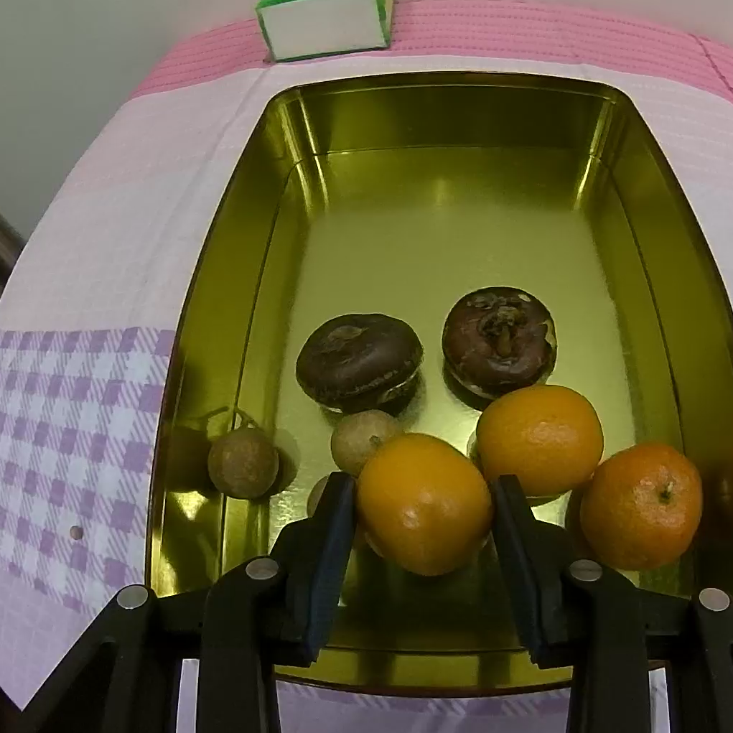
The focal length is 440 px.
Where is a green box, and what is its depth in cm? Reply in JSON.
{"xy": [324, 7], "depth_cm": 23.8}
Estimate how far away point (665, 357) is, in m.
0.162
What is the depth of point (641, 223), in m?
0.173
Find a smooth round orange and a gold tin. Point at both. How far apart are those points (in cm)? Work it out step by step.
Smooth round orange: pixel (423, 505), depth ≈ 10.1 cm
Gold tin: pixel (728, 344), depth ≈ 11.5 cm
Difference in the image plane ≈ 10.5 cm
Depth difference = 11.5 − 10.1 = 1.4 cm
Straight-line distance = √(difference in the image plane² + depth difference²) = √(10.5² + 1.4²) = 10.6 cm
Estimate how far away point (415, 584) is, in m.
0.135
